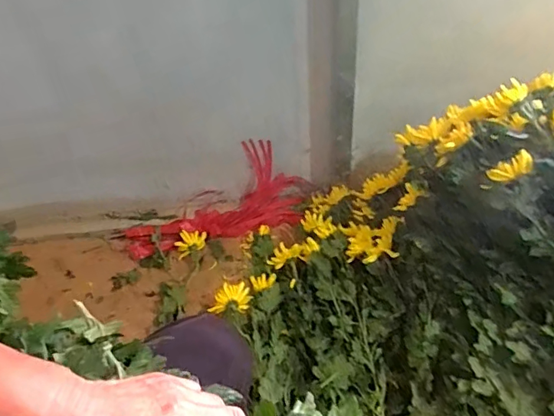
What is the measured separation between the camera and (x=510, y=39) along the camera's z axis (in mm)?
988

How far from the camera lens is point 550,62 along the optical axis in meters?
0.992

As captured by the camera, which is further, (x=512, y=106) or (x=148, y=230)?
(x=148, y=230)

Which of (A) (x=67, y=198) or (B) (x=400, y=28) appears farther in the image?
(A) (x=67, y=198)

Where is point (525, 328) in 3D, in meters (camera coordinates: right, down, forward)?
(0.341, 0.165, 0.625)

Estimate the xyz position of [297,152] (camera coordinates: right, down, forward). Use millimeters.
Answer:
(48, -133, 1096)

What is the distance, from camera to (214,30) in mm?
898

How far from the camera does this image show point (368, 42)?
39.82 inches

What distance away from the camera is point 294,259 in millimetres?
959

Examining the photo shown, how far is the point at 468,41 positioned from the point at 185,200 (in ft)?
2.472

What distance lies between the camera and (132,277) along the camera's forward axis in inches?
39.60

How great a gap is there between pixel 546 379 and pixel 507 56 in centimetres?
70.5

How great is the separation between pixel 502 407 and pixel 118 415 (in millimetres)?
519

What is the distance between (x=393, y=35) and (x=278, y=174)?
40.6cm

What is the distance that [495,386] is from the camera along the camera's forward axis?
2.009 ft

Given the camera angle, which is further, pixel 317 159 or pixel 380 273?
pixel 317 159

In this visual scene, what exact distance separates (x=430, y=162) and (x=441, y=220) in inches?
4.10

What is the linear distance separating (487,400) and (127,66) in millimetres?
860

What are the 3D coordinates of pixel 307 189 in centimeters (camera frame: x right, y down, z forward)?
(7.7, -4.7, 114.2)

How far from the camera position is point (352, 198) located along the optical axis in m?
1.027

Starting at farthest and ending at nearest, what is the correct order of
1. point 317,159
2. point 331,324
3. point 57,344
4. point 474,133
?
point 317,159
point 331,324
point 474,133
point 57,344

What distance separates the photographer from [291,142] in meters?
1.092

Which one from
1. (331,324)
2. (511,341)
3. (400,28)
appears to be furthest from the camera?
(400,28)
